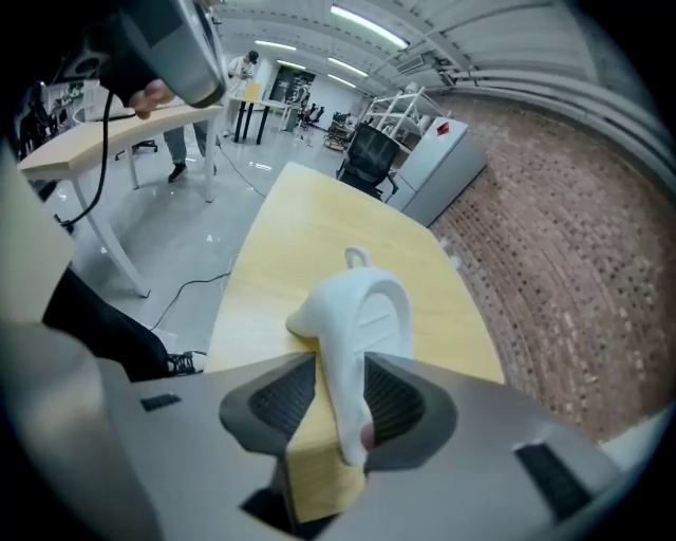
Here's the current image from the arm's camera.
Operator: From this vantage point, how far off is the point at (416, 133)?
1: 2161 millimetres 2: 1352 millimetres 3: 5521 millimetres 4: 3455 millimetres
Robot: 1
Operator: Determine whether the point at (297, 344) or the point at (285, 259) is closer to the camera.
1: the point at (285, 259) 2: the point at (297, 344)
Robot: 2
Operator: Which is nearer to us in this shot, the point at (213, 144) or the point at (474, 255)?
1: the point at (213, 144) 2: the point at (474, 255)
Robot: 1
